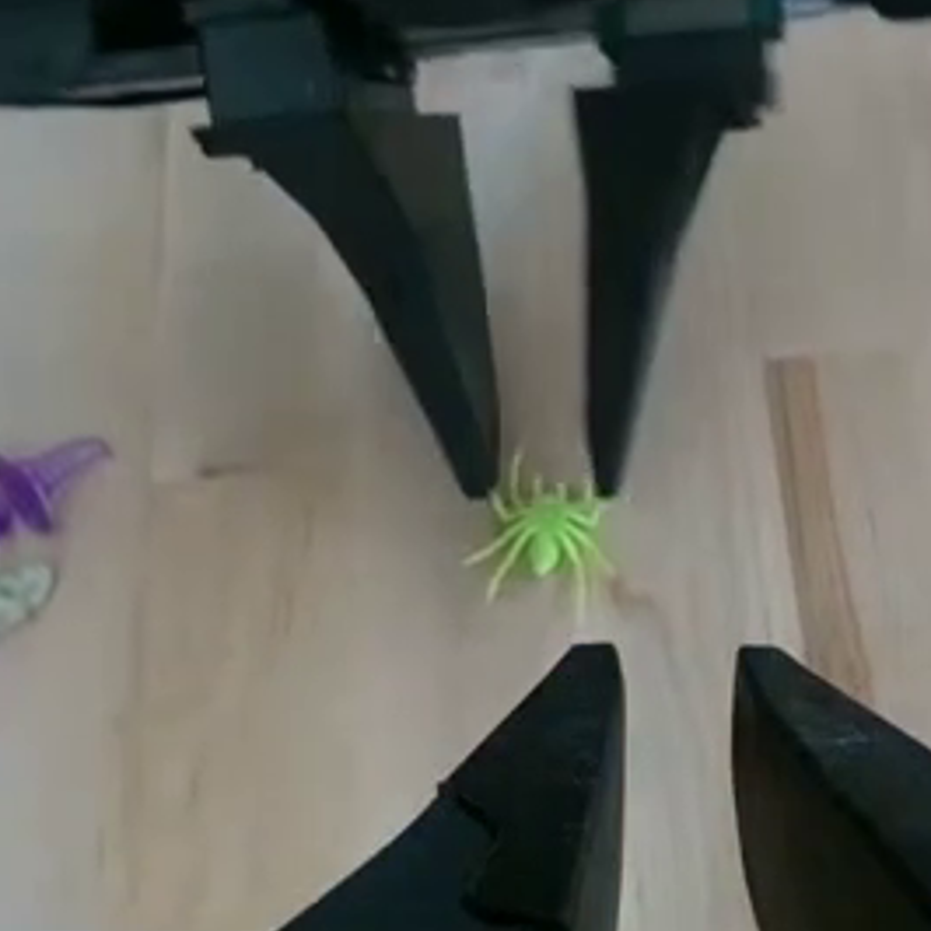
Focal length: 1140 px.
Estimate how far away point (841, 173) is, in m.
0.251
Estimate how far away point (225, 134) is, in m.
0.179
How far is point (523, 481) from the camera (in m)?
0.233
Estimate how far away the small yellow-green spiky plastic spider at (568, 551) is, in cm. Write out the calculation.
Actual size ≈ 2.4 cm
Edges: (499, 525), (610, 568)
Apparent size = √((610 − 499)² + (568 − 525)²) = 119 px
Distance = focal length × actual size / apparent size = 1140 × 2.4 / 119 = 23.0 cm
